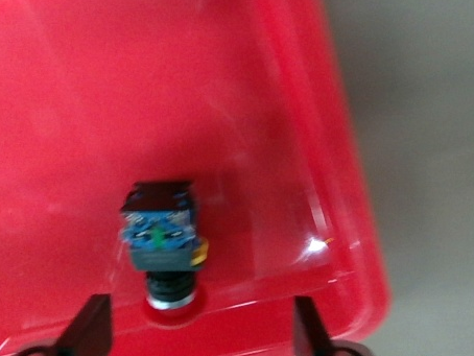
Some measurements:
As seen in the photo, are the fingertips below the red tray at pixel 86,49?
Yes.

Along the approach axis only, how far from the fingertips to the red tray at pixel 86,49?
Roughly 1.3 inches.

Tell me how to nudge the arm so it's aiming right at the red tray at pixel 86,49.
Left 2.2 inches; up 4.4 inches.

